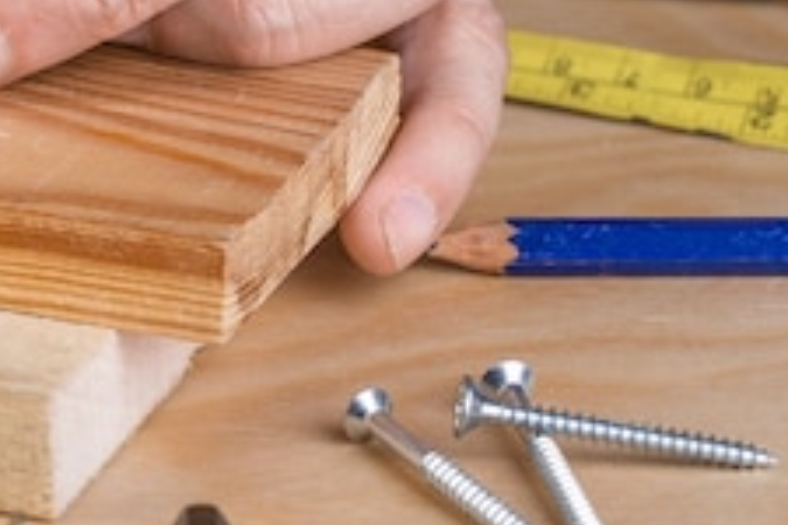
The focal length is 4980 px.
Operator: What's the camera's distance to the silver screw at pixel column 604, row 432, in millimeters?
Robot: approximately 582 mm
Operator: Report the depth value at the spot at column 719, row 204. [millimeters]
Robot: approximately 636 mm
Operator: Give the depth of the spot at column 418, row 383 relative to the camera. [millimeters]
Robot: approximately 601 mm
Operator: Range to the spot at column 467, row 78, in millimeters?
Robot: approximately 635 mm
